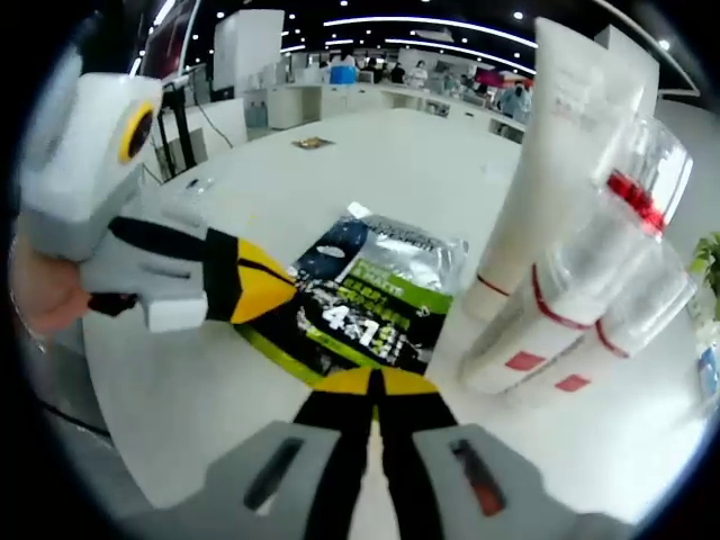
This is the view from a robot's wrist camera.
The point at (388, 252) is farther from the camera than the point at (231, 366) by seventy-four millimetres.
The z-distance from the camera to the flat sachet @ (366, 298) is one hundred fifty-six millimetres.
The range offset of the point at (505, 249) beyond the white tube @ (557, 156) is forty-four millimetres.
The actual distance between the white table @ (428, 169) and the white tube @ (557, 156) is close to two hundred eighty-three millimetres.
